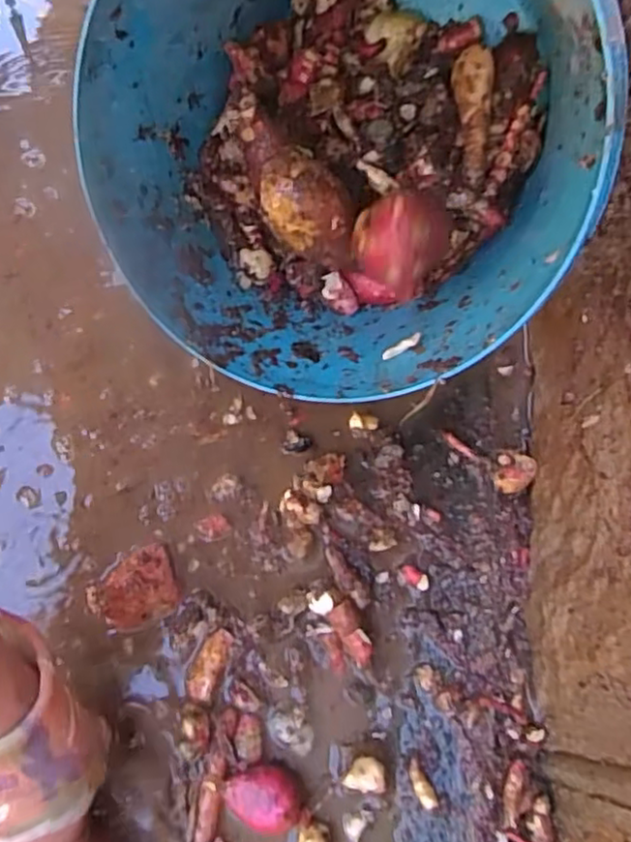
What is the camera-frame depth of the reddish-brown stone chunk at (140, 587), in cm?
41.7
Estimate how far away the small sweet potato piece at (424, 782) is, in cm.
38.2
